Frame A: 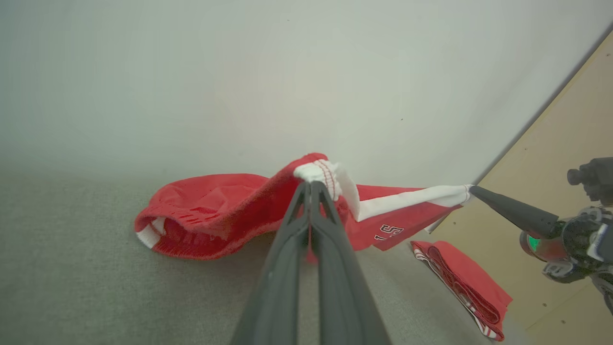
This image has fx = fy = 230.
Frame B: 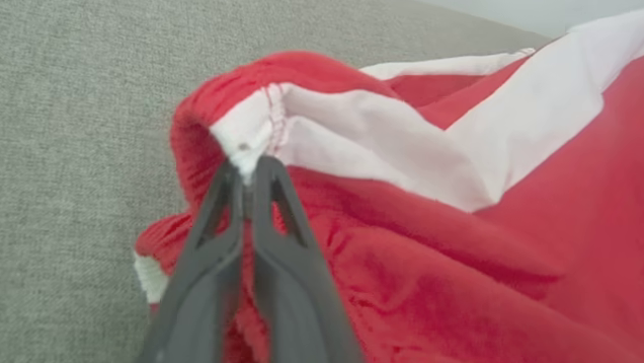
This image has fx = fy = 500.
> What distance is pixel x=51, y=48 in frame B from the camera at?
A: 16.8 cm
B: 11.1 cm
A
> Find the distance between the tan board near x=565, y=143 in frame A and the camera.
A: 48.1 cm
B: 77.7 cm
B
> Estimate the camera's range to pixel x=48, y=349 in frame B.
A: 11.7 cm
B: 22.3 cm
A
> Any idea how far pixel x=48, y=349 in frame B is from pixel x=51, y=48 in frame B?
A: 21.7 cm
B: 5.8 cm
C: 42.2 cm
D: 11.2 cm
D
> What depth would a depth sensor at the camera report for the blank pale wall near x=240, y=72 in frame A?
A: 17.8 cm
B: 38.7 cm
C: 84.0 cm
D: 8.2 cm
B
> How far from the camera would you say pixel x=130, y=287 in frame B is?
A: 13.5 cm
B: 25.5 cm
A
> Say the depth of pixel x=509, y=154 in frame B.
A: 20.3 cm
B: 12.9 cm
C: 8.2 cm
A
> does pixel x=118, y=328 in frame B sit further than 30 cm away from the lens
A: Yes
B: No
B
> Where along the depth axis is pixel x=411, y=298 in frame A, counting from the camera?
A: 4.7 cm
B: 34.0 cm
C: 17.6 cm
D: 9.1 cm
B
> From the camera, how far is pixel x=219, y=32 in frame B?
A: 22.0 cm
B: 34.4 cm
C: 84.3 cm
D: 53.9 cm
A
